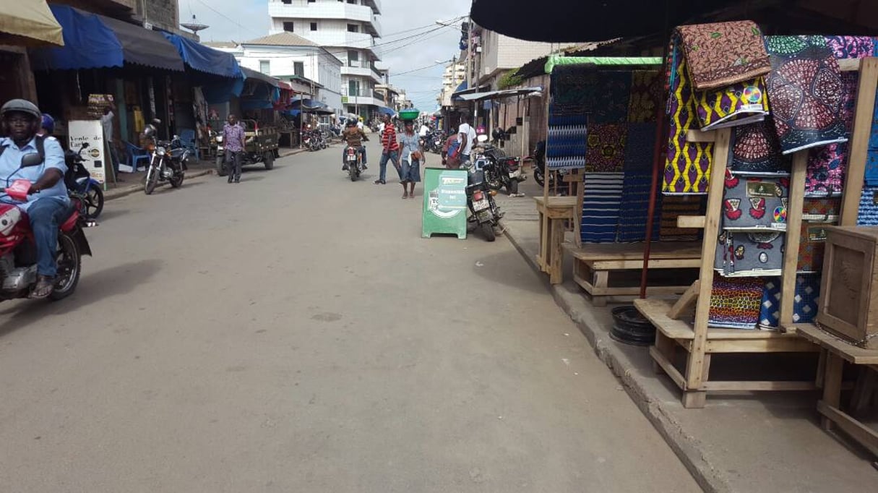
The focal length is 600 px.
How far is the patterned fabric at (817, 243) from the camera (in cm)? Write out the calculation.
Opposite edges: (817, 222), (810, 272)
True span ≈ 28.2 cm
Span in pixels = √((817 - 810)² + (272 - 222)²) = 50 px
Distance from the camera = focal length · true span / span in pixels = 600 · 28.2 / 50 = 338.4 cm
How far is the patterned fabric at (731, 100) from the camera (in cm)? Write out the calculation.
Opposite edges: (696, 114), (767, 97)
True span ≈ 37.3 cm
Span in pixels = √((767 - 696)² + (114 - 97)²) = 73 px
Distance from the camera = focal length · true span / span in pixels = 600 · 37.3 / 73 = 306.6 cm
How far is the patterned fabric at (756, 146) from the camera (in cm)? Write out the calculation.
Opposite edges: (729, 159), (790, 159)
True span ≈ 33.4 cm
Span in pixels = 790 - 729 = 61 px
Distance from the camera = focal length · true span / span in pixels = 600 · 33.4 / 61 = 328.5 cm
